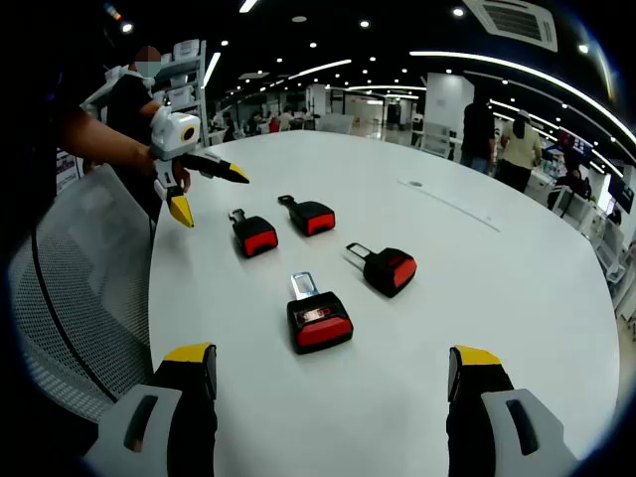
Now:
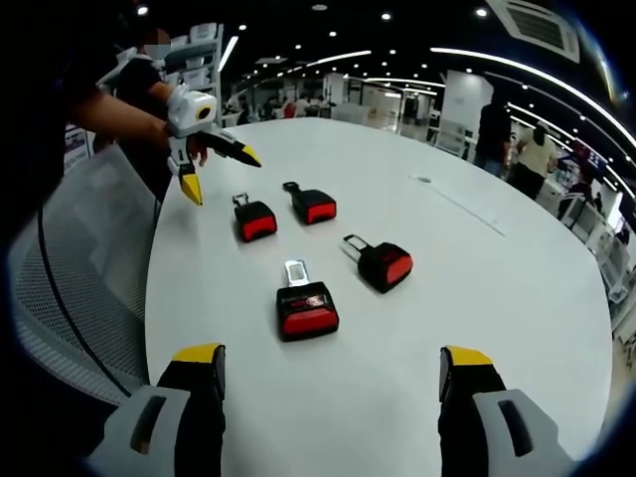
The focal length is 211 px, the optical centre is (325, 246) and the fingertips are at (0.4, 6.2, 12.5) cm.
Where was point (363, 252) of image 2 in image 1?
[367, 260]
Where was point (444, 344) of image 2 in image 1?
[453, 344]
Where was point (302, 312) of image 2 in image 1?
[316, 323]
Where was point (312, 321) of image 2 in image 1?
[327, 331]
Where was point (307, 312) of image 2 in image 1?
[322, 323]
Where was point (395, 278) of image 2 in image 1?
[401, 282]
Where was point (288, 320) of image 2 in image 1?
[303, 332]
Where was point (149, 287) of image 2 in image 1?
[151, 310]
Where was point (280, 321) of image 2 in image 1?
[294, 334]
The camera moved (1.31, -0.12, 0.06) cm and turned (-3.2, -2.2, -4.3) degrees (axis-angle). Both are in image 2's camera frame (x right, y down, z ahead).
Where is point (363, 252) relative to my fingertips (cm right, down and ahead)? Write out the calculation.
In image 1: (367, 260)
Lens distortion: small
With the camera's turn undone = (367, 260) rotated by (3.2, 2.2, 4.3) degrees = (375, 252)
Shift in x = 375 - 363 = 12 px
Pixels from centre = 375 - 325 = 50 px
Depth = (focal length * move right - pixels from centre * move ahead) / shift = (211 * 1.31 - 50 * 0.06) / 12 = (276.41 - 3) / 12 = 273.41 / 12 = 22.8 cm
Right of the camera = (x - centre x) * depth / focal length = (363 - 325) * 22.8 / 211 = 4.1 cm
Down from the camera = (y - centre y) * depth / focal length = (252 - 246) * 22.8 / 211 = 0.6 cm
Offset = (right, down, depth) - fingertips = (4.1, 0.6, 22.8) - (0.4, 6.2, 12.5) = (3.7, -5.6, 10.3) cm
Is that point where the fingertips would close? no
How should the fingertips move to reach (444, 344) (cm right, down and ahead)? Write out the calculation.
In image 1: (453, 344)
Lens distortion: too large to triangulate
Depth by eye ~ 16.6 cm
Right of the camera ~ 11.7 cm
Down from the camera ~ 9.5 cm
Offset = (right, down, depth) - fingertips = (11.7, 9.5, 16.6) - (0.4, 6.2, 12.5) = (11.3, 3.3, 4.1) cm
Is that point where the fingertips would close? no
